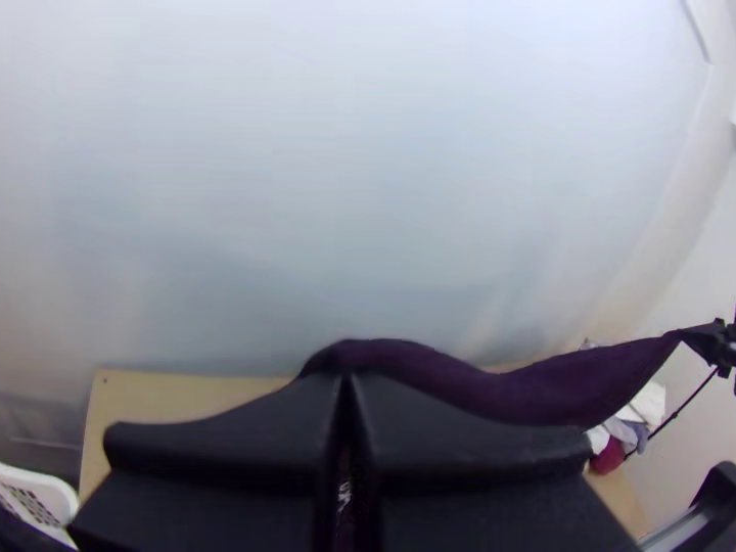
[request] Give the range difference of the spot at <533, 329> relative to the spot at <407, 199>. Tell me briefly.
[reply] Estimated 430 millimeters.
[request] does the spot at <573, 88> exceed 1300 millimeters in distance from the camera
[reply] No
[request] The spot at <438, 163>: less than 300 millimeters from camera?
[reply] No
